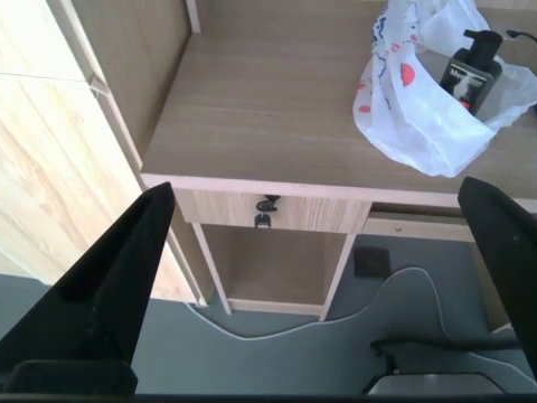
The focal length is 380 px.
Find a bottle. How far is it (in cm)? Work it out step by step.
Position in the image: (473, 72)
Edges: (452, 57), (496, 80)
Span in the image = √((496 - 452)² + (80 - 57)²) = 50 px
Real span ≈ 5.9 cm
Depth = focal length × real span / span in the image = 380 × 5.9 / 50 = 44.8 cm
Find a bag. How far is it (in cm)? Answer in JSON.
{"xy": [413, 121], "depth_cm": 45.0}
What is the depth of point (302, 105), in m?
0.550
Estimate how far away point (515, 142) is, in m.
0.519
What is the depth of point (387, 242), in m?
1.212
